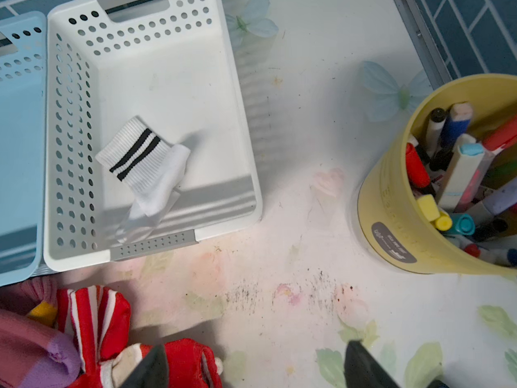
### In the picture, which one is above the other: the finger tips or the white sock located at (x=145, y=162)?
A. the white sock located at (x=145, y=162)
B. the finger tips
A

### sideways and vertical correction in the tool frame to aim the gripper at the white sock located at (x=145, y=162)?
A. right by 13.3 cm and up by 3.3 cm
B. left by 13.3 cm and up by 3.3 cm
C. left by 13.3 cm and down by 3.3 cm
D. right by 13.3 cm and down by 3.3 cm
C

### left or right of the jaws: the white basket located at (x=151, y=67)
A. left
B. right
A

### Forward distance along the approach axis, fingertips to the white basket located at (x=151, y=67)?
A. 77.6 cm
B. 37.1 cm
B

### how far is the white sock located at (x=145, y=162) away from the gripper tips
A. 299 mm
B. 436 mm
A

